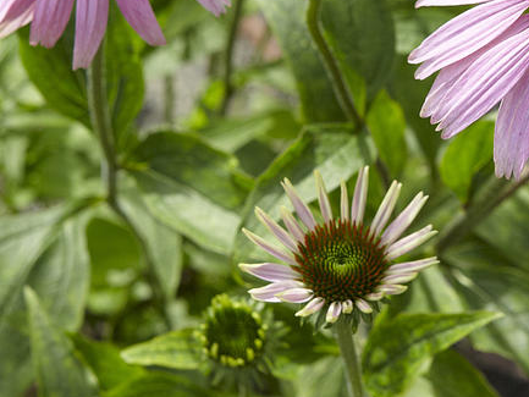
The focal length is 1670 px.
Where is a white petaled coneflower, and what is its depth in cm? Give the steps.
Pixel: (339, 251)
Edge pixels: (243, 270), (434, 229)
Size in the image = √((434 - 243)² + (270 - 229)²) = 195 px
True size ≈ 4.7 cm
Distance from the camera = focal length × true size / size in the image = 1670 × 4.7 / 195 = 40.3 cm
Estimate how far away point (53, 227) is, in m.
0.522
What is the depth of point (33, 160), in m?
0.596
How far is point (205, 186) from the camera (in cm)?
49.5
